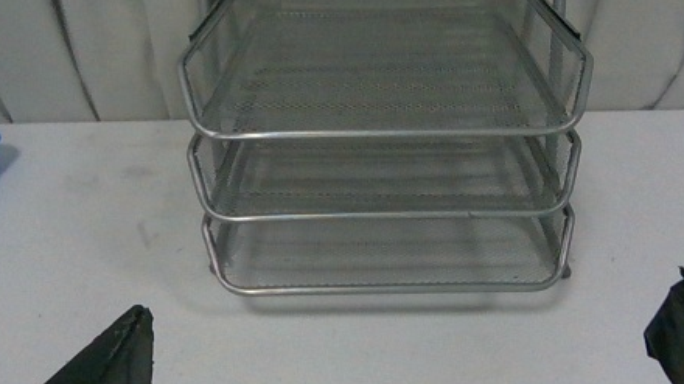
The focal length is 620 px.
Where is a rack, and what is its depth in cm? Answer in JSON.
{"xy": [440, 48], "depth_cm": 60.9}
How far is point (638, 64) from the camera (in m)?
0.691
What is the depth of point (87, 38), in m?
0.669
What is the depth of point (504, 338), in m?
0.446
